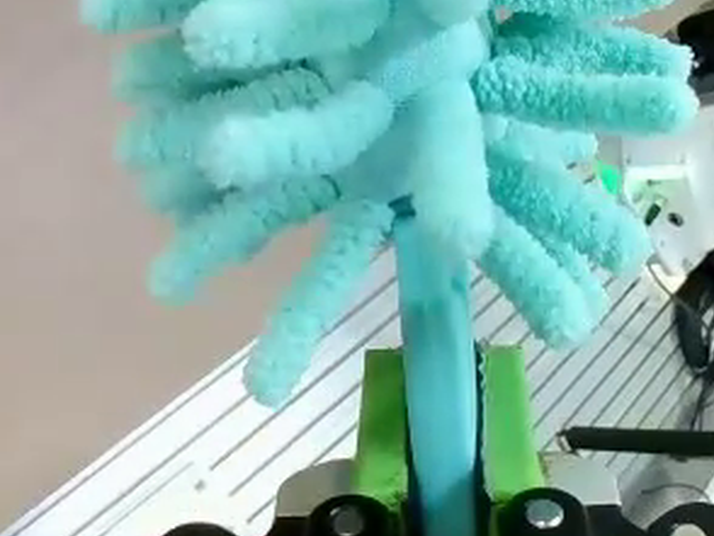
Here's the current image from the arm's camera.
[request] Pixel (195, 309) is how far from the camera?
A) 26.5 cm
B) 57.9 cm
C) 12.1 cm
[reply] B) 57.9 cm
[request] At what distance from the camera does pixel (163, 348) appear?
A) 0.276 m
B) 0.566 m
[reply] B) 0.566 m
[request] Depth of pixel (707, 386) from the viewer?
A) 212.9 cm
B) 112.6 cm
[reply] B) 112.6 cm
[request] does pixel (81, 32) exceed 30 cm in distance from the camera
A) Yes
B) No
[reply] A) Yes
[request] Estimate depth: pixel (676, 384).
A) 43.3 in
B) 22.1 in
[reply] A) 43.3 in
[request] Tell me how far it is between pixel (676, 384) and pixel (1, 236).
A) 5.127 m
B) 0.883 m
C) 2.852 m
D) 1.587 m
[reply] B) 0.883 m
